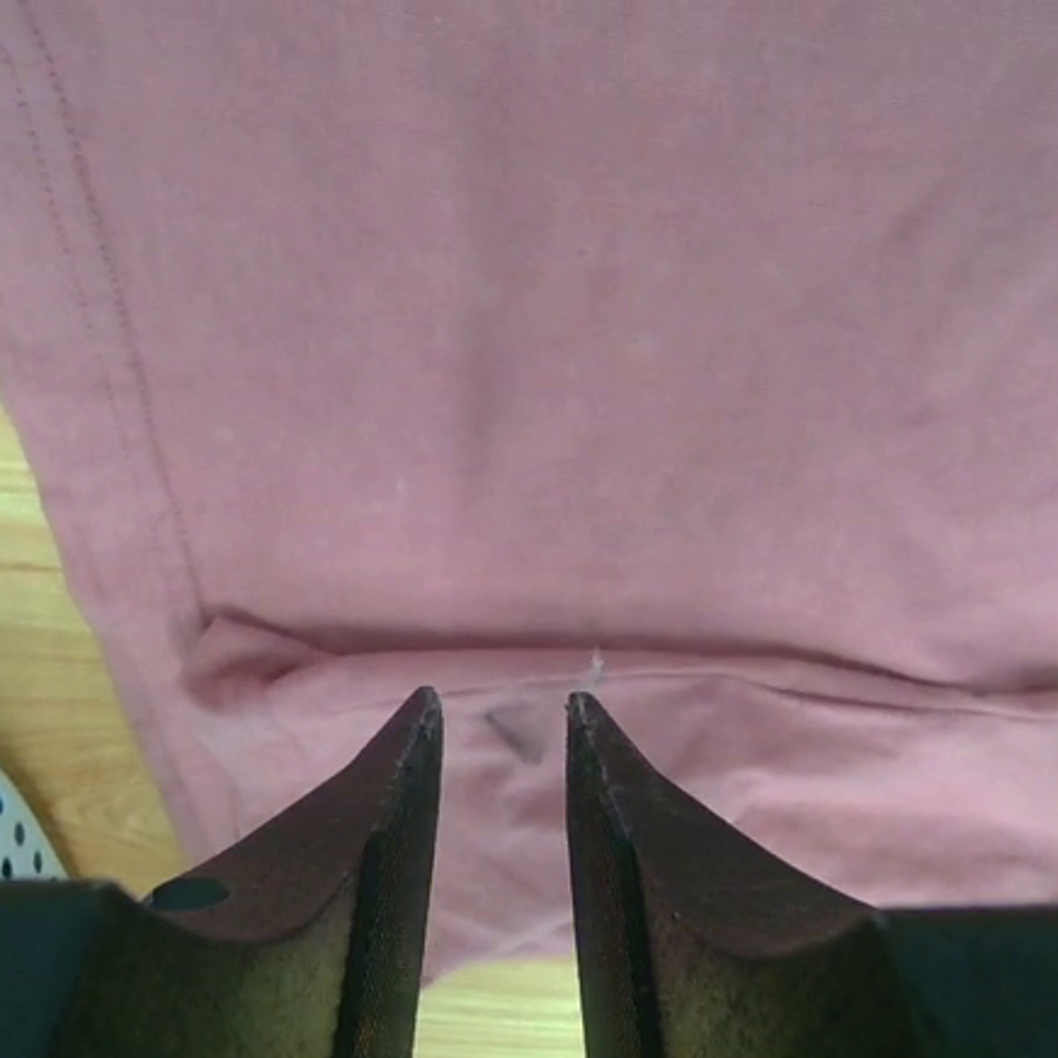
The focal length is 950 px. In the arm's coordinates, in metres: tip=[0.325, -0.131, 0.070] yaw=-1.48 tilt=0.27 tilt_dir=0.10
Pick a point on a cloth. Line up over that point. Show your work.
Cloth: at (770, 374)
Going straight down, the gripper lands at: (505, 528)
Gap right in the picture ≈ 0.050 m
Gap up in the picture ≈ 0.036 m
Picture right, in the arm's axes = (cos(yaw), sin(yaw)) = (cos(-1.48), sin(-1.48)) = (0.091, -0.996)
Picture up, in the arm's axes = (-sin(yaw), cos(yaw)) = (0.996, 0.091)
Move = gap right × picture right + gap up × picture up = 0.050 × (0.091, -0.996) + 0.036 × (0.996, 0.091) = (0.040, -0.047) m
Target = tip + move = (0.325, -0.131) + (0.040, -0.047) = (0.365, -0.178) m
Distance to move = √(0.040² + (-0.047)²) = 0.062 m
Lined up to begin with (within 0.02 m)? 0.062 ≥ 0.02, so no
